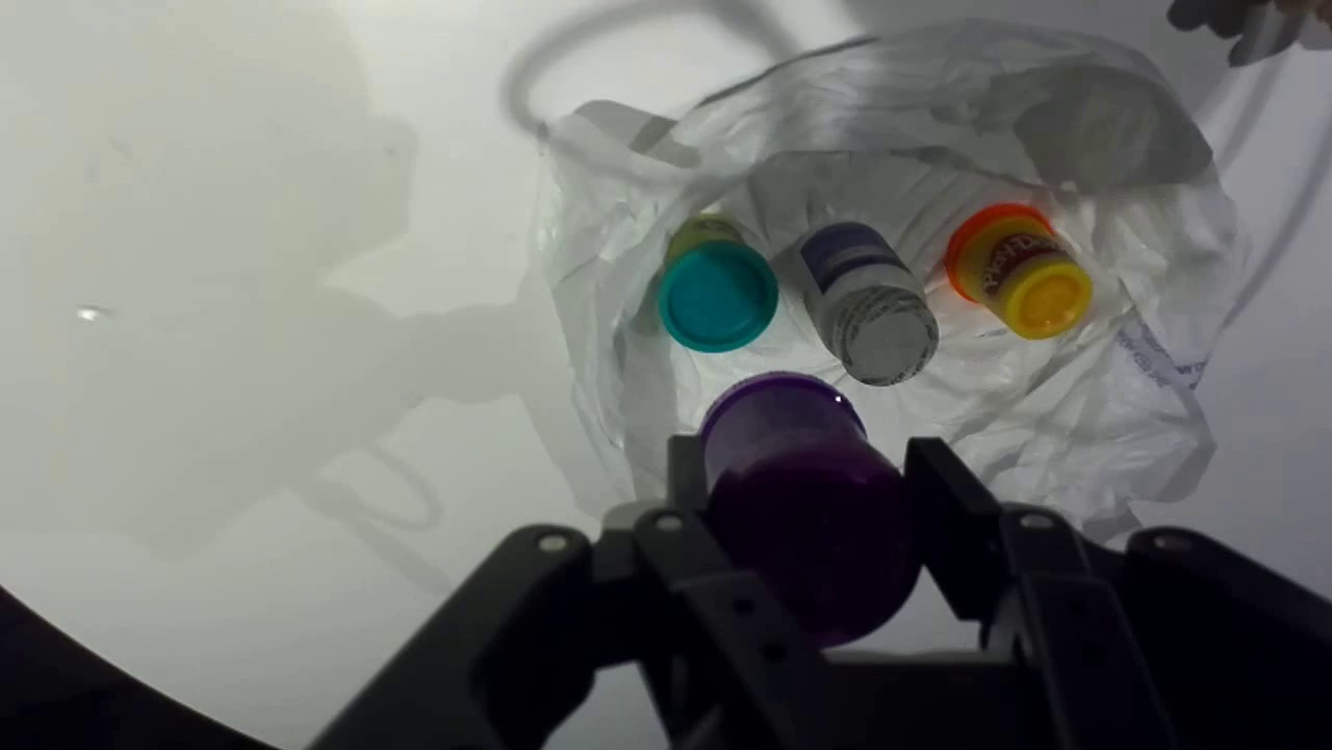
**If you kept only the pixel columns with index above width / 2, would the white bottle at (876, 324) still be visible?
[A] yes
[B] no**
A

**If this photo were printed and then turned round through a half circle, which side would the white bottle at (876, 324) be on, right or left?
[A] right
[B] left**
B

